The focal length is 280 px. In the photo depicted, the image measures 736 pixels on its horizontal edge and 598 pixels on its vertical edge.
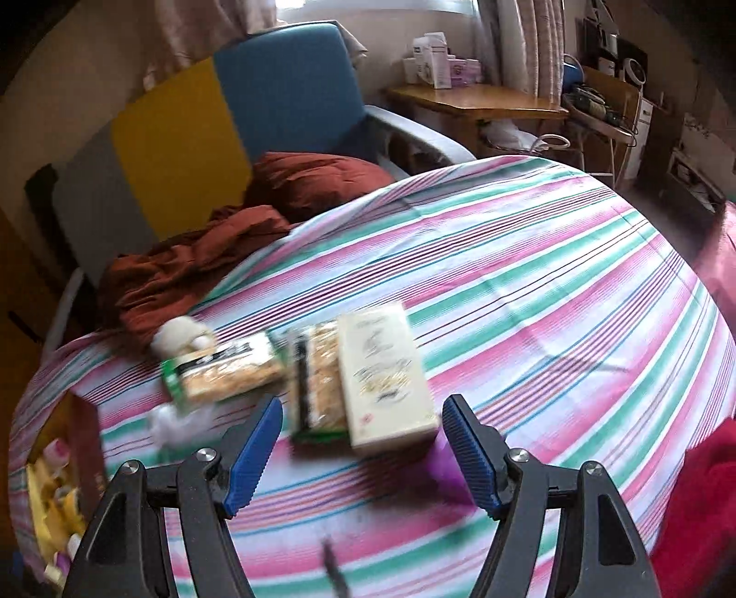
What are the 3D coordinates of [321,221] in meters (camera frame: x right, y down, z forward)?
(-0.049, -0.122, 0.328)

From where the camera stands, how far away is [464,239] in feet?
0.973

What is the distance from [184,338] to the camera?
0.230 m

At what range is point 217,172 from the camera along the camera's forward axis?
64.8 centimetres

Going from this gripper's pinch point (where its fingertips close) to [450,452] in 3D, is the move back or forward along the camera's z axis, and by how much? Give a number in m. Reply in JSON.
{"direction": "forward", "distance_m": 0.025}

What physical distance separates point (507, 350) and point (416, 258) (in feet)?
0.442

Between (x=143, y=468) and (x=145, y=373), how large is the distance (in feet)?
0.907

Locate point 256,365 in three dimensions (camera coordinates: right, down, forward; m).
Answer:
(-0.088, 0.037, 0.224)

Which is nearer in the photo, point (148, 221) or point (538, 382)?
point (538, 382)

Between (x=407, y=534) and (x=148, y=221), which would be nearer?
(x=407, y=534)

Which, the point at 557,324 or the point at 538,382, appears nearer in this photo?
the point at 538,382

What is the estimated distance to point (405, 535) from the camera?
0.150 metres

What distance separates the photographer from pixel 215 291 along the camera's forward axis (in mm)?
302

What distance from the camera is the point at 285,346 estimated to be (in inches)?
10.14

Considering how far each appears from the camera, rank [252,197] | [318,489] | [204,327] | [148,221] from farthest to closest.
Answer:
[148,221]
[252,197]
[204,327]
[318,489]

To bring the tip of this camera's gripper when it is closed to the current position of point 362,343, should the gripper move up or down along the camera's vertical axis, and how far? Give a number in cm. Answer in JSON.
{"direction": "up", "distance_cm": 2.1}

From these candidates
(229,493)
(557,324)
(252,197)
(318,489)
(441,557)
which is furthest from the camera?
(252,197)

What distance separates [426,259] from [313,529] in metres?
0.270

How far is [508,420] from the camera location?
18.4 centimetres

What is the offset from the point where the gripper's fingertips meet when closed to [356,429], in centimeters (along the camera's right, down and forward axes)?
(-0.4, 2.7, 2.8)

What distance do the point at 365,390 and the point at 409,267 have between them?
15.9 centimetres

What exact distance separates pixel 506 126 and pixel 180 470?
3.322 ft

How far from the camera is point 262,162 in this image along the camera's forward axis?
48.2cm

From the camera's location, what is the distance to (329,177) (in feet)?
1.526

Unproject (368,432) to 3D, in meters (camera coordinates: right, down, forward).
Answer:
(0.004, 0.064, 0.154)

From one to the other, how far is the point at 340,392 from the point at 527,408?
147mm

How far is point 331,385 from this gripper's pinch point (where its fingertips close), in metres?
0.084
